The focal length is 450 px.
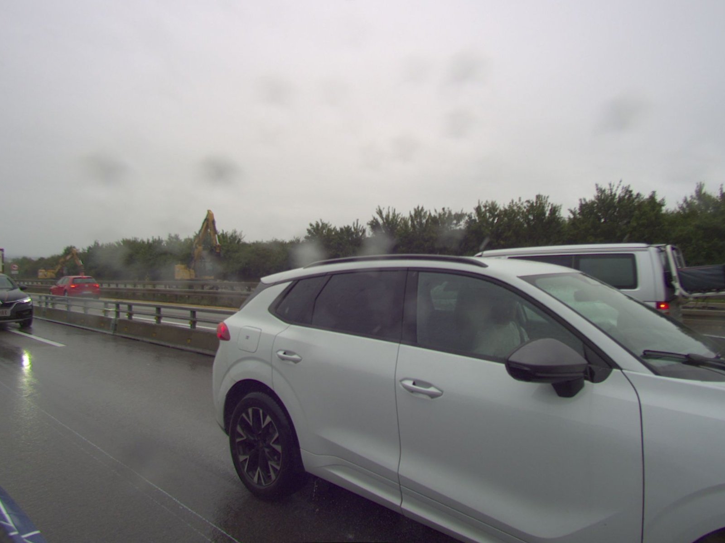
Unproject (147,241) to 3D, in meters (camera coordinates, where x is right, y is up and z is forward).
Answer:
(-37.53, 5.05, 78.17)

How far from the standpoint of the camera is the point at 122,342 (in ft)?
35.3

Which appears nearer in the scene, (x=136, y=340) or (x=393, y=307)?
(x=393, y=307)

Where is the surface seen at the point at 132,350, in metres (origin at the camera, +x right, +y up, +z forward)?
(-5.52, -1.84, 10.71)

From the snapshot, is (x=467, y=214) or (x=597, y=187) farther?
(x=467, y=214)

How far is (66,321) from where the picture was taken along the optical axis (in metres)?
13.6

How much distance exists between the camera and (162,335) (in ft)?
31.3

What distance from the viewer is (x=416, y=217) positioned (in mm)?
45932

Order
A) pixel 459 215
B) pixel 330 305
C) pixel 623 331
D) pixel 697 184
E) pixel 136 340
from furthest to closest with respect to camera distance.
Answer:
pixel 459 215, pixel 697 184, pixel 136 340, pixel 330 305, pixel 623 331

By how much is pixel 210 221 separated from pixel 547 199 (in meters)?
32.3

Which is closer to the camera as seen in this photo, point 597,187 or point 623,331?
point 623,331

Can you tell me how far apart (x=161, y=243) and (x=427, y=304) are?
8178cm

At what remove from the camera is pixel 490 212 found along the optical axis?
40.6m

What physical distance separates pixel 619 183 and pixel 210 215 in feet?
122

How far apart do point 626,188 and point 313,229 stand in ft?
109

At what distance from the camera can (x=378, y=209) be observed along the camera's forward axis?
49.3 m

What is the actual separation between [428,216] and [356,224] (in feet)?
31.3

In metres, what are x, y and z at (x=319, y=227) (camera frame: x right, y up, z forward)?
(-5.37, 5.30, 55.96)

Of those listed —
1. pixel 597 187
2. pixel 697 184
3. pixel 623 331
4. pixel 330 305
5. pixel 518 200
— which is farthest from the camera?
pixel 518 200

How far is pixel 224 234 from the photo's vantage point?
66.6m

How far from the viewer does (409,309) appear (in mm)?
3666

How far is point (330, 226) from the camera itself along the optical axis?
54.7 meters

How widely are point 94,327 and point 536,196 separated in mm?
34811
